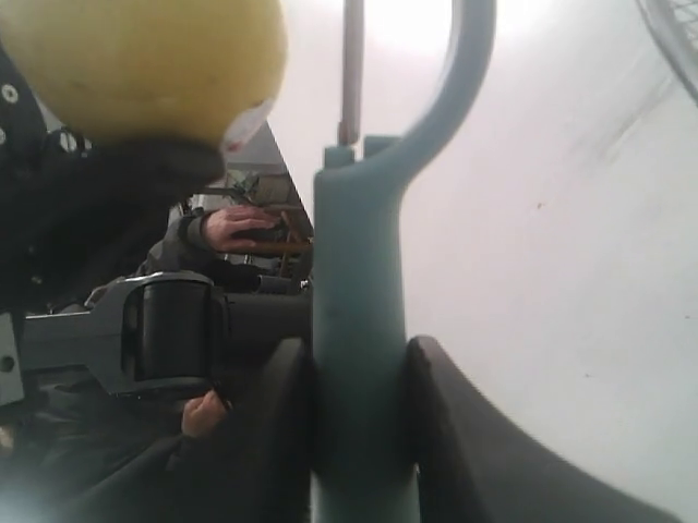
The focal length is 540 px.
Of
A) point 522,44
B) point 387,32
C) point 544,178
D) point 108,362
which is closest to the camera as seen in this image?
point 544,178

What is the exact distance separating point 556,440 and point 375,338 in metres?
0.18

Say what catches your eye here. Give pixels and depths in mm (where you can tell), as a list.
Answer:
- lemon [143, 67]
- peeler handle [358, 327]: 101 mm

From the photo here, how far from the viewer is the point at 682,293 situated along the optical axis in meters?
0.20

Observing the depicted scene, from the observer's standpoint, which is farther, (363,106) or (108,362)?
(363,106)

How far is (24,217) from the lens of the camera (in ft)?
0.48

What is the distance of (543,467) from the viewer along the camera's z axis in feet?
0.23

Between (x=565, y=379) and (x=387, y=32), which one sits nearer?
(x=565, y=379)

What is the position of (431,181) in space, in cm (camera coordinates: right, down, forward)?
(5.8, -4.0, 37.1)

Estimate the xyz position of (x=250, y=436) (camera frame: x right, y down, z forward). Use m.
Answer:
(-0.014, 0.028, 0.077)

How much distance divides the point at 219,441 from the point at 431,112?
0.247 ft

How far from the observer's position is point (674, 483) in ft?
0.64

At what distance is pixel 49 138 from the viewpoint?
160mm

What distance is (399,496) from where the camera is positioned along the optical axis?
99 mm

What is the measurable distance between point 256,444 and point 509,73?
0.923 ft

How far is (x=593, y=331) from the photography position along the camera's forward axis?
234 millimetres

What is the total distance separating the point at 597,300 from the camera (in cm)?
23.5

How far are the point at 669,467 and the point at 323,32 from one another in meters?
0.53
